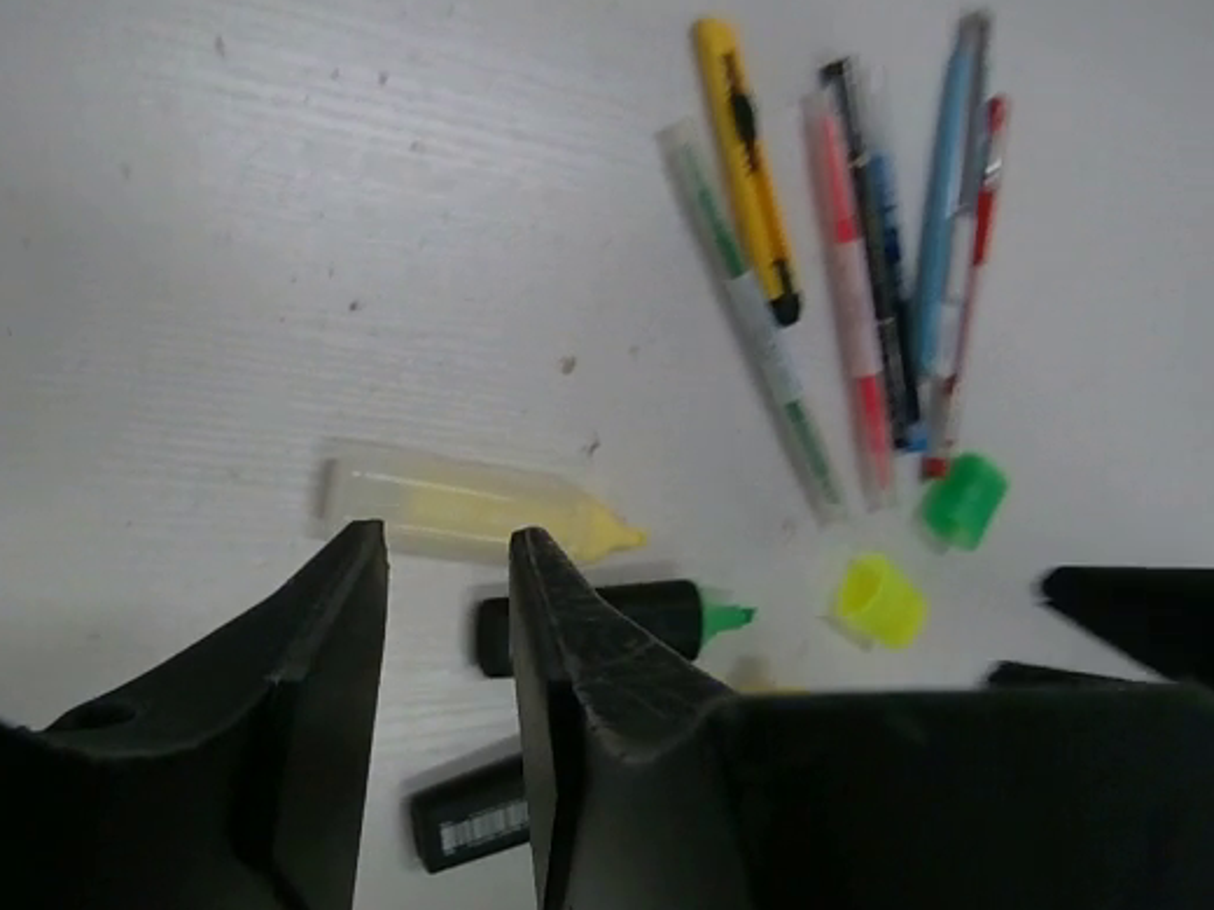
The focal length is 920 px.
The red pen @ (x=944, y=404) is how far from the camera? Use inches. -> 13.8 in
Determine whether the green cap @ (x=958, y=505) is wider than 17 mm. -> yes
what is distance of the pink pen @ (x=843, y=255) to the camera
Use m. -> 0.320 m
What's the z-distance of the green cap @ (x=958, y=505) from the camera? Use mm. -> 350 mm
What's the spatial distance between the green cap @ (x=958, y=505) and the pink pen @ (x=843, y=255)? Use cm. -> 11.0 cm
